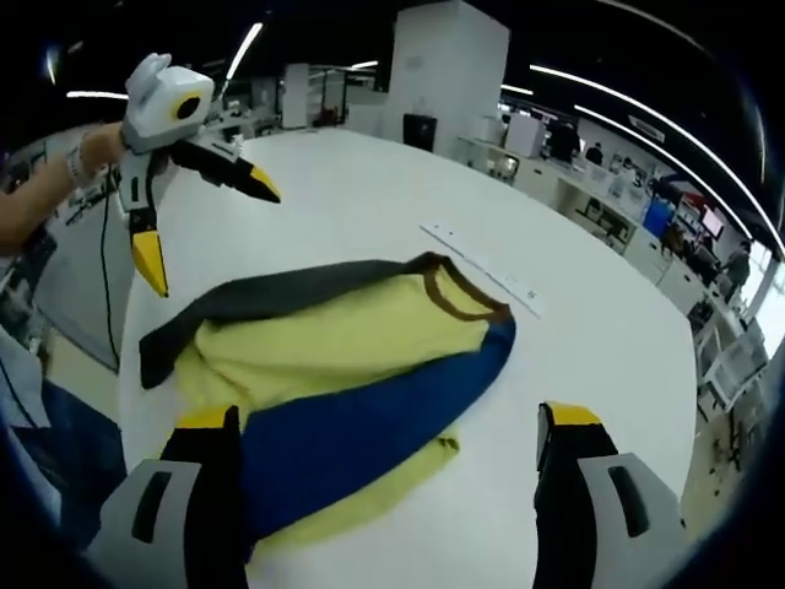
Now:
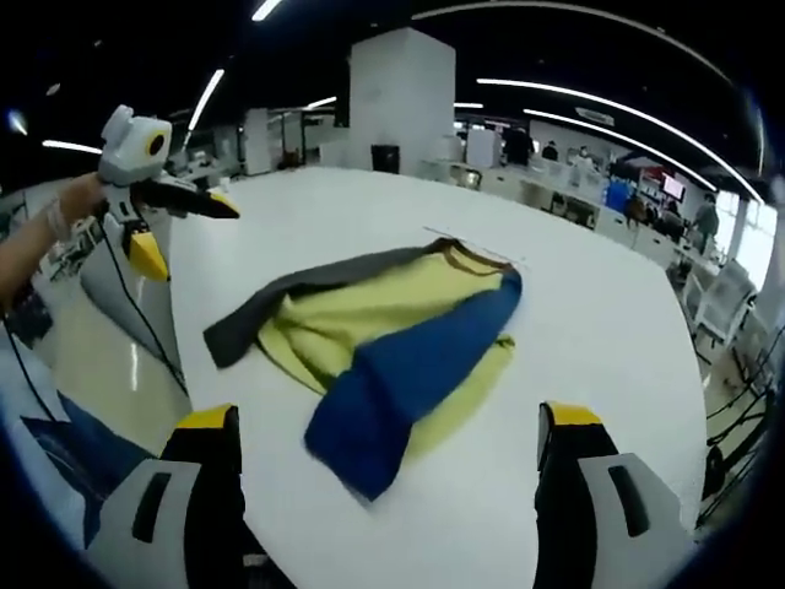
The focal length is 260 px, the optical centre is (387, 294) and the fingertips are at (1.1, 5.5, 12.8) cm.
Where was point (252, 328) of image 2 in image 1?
[174, 351]
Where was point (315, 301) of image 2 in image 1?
[234, 334]
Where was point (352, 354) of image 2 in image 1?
[247, 417]
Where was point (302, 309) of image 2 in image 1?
[215, 345]
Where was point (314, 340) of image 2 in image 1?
[220, 387]
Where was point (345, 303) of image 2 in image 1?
[264, 344]
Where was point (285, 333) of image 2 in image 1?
[201, 367]
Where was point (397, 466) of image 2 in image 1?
[248, 557]
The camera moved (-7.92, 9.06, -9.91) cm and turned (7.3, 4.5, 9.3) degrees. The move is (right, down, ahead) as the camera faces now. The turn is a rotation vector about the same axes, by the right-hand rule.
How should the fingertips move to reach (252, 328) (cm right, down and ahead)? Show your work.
Match in image 1: (174, 351)
Lens distortion: too large to triangulate
Depth: about 28.4 cm
Right of the camera: about -16.5 cm
Down from the camera: about 4.1 cm
From the fingertips = (right, down, depth) - fingertips = (-16.5, 4.1, 28.4) - (1.1, 5.5, 12.8) = (-17.6, -1.4, 15.6) cm
Is that point where the fingertips would close? no
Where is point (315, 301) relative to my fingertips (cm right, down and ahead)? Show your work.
Match in image 1: (234, 334)
Lens distortion: too large to triangulate
Depth: about 31.1 cm
Right of the camera: about -8.8 cm
Down from the camera: about 0.8 cm
From the fingertips = (right, down, depth) - fingertips = (-8.8, 0.8, 31.1) - (1.1, 5.5, 12.8) = (-9.9, -4.7, 18.3) cm
Is that point where the fingertips would close? no
